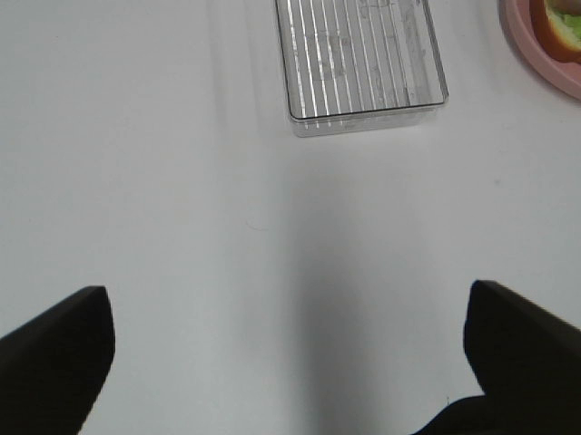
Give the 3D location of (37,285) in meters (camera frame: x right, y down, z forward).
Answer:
(-0.209, 0.073, 0.377)

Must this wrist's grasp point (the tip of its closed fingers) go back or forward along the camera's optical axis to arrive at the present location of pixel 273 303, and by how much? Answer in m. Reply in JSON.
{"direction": "forward", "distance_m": 0.253}

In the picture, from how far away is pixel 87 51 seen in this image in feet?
1.41

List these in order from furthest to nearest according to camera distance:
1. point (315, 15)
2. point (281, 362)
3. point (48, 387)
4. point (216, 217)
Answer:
point (315, 15) → point (216, 217) → point (281, 362) → point (48, 387)

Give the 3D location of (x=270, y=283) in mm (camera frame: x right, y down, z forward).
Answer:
(-15, 72, 378)

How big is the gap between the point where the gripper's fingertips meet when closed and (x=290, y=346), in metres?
0.26

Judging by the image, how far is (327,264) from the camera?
38.2 centimetres

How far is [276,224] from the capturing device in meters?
0.39

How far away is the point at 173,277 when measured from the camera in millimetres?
379

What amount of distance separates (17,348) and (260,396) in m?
0.30

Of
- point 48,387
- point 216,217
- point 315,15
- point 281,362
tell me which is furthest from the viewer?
point 315,15

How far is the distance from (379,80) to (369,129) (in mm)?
52

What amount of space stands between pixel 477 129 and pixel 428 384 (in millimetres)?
227

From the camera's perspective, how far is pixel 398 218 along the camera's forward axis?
0.39 m

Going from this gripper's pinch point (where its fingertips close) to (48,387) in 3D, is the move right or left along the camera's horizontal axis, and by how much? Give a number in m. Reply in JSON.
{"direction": "left", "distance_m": 0.048}

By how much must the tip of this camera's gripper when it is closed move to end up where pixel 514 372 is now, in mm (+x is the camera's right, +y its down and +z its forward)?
(50, 7, -21)

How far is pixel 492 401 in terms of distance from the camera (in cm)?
10.9

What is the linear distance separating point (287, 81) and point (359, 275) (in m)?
0.18

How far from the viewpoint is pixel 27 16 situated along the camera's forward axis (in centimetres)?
43.6

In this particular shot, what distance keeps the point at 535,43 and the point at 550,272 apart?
203mm

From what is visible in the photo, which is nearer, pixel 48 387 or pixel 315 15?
pixel 48 387

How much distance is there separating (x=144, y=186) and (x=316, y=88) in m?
0.18

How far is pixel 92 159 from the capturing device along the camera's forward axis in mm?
404

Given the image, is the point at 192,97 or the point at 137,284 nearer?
the point at 137,284

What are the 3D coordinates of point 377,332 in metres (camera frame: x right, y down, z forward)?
(0.072, 0.110, 0.368)

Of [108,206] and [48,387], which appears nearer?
[48,387]

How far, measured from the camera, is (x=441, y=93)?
0.37 metres
